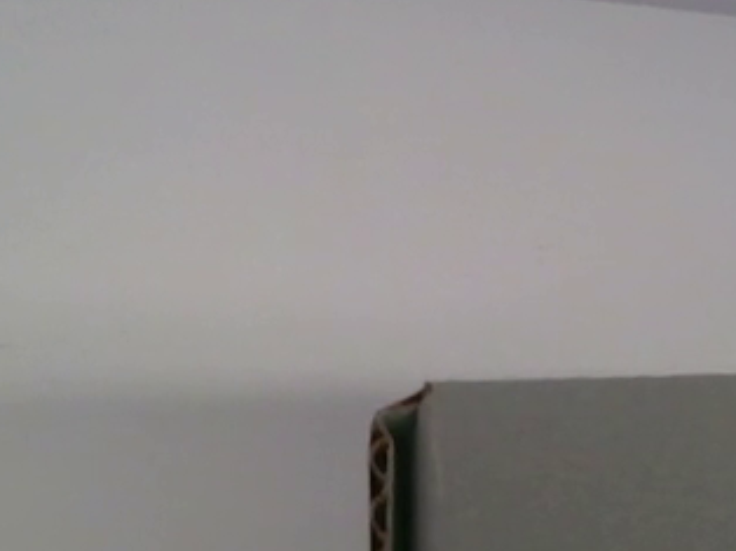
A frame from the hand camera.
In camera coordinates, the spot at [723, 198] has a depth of 42.3 cm.
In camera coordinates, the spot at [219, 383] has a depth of 28.4 cm.
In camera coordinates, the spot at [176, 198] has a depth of 34.3 cm.
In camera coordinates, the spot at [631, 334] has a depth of 34.1 cm.
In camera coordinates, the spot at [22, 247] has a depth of 30.9 cm.
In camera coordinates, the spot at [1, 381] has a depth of 26.9 cm.
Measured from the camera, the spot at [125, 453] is 25.9 cm away.
